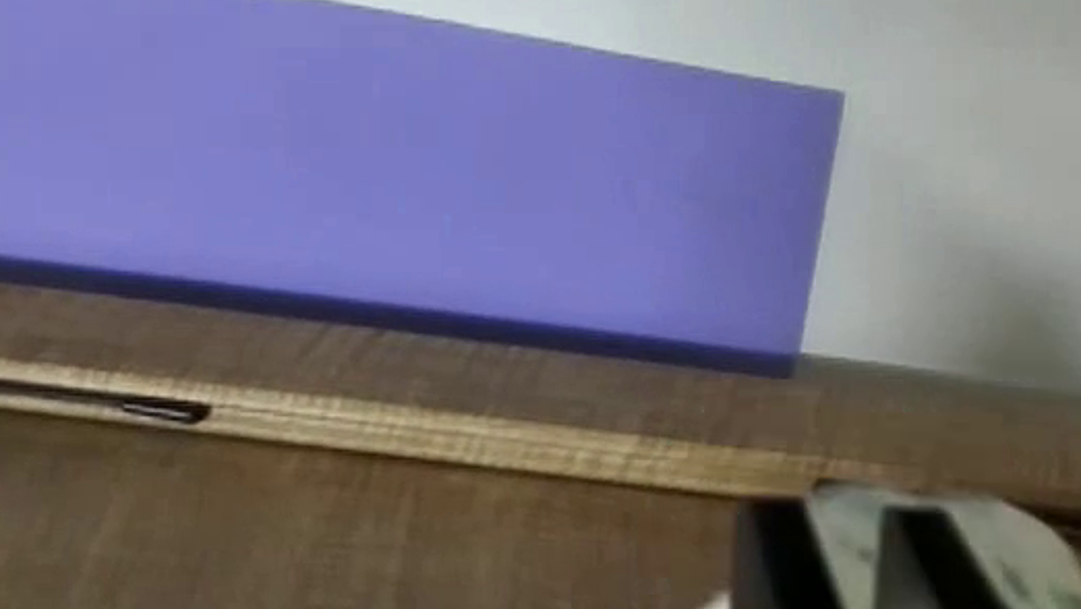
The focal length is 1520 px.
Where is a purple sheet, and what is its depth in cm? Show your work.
Position in the image: (143, 125)
Edges: (315, 300), (358, 9)
Apparent span = √((358 − 315)² + (300 − 9)²) = 294 px
True span ≈ 7.8 cm
Distance from the camera = focal length × true span ÷ apparent span = 1520 × 7.8 ÷ 294 = 40.3 cm
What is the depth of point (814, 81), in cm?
40.8
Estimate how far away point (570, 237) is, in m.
0.416
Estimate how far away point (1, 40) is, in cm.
39.8
